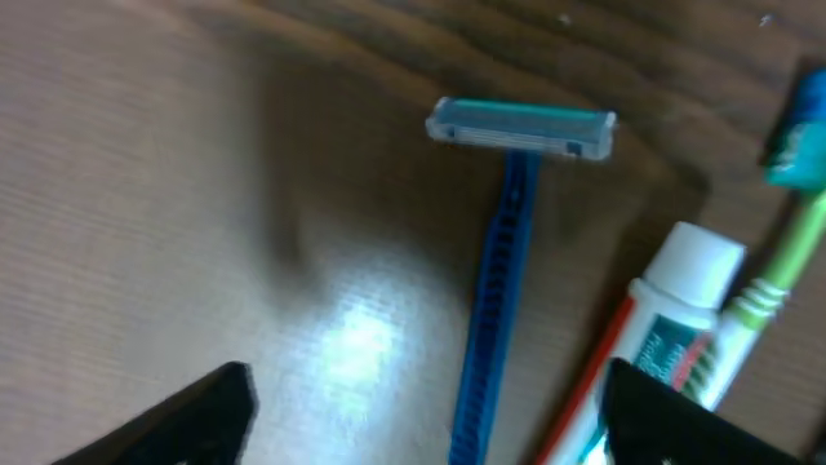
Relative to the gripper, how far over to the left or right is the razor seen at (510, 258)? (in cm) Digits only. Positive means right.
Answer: 3
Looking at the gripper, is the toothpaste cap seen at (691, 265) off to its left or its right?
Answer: right
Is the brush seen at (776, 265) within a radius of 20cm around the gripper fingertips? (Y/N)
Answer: Y
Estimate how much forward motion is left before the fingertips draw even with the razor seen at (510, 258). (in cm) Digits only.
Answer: 4
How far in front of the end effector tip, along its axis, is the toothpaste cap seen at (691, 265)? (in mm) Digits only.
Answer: 21
